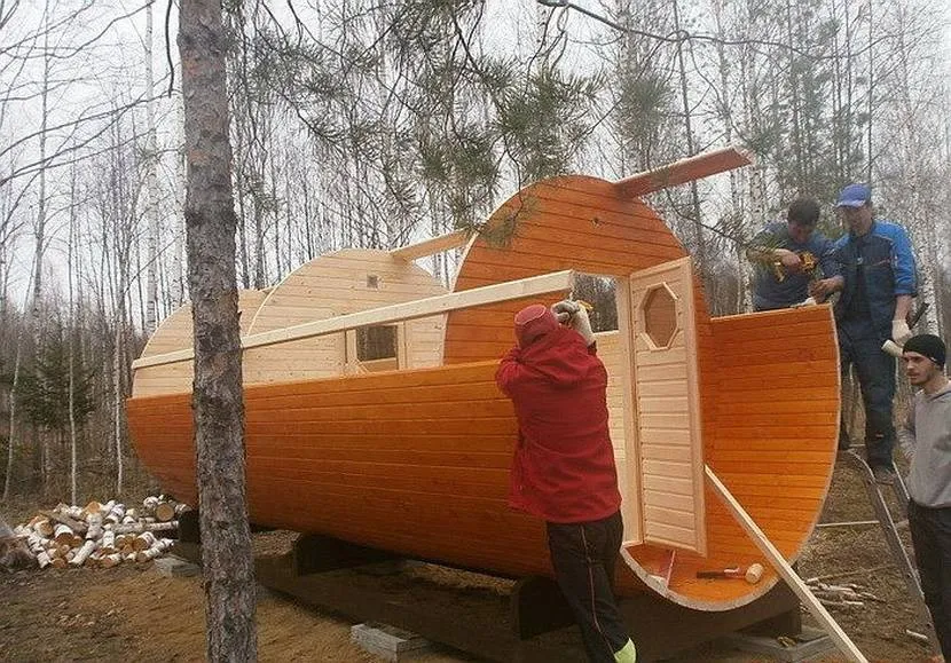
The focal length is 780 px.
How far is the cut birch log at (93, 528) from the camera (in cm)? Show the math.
Opposite edges: (98, 512), (93, 540)
Actual size ≈ 36.6 cm
Size in pixels = sqrt((98 - 93)^2 + (540 - 512)^2) = 28 px
Distance from the camera = focal length * actual size / size in pixels = 780 * 36.6 / 28 = 1019.6 cm
